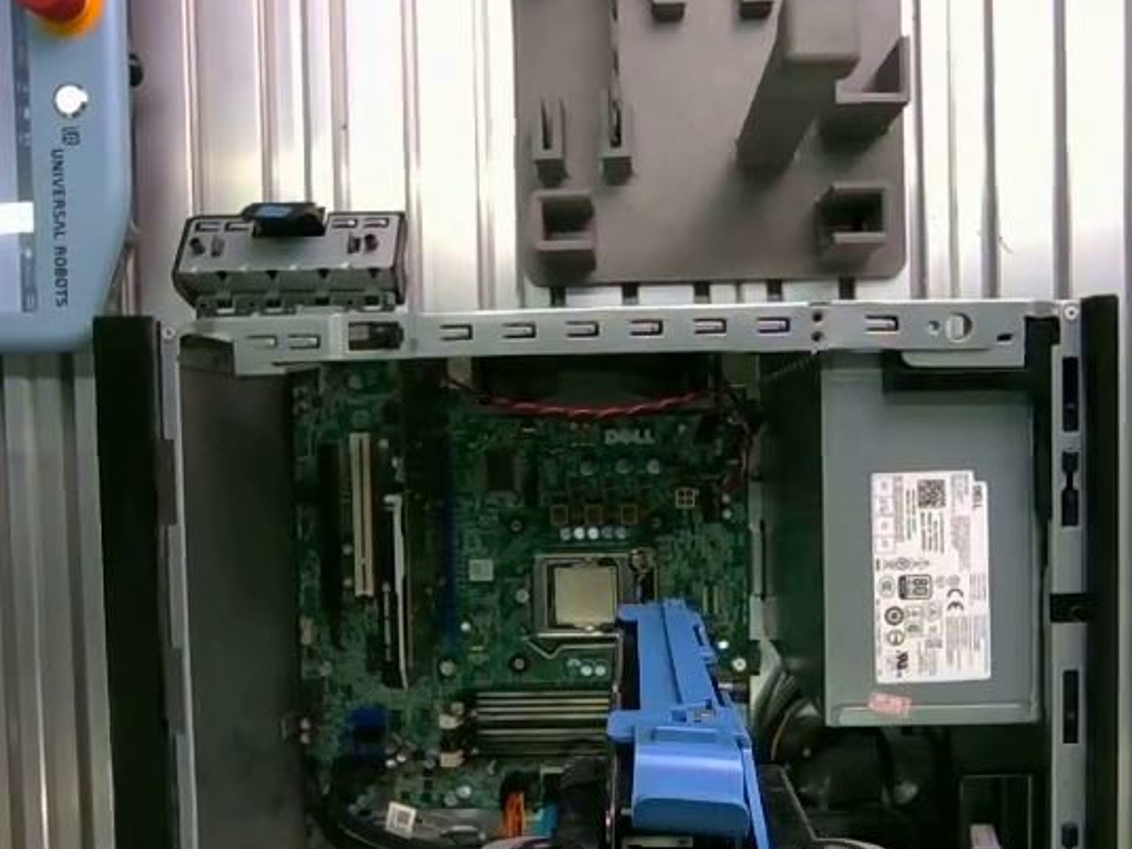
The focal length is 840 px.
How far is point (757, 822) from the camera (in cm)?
13.0
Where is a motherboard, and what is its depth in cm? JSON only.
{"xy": [478, 529], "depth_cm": 44.6}
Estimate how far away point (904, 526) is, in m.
0.305
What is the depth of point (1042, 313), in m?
0.290
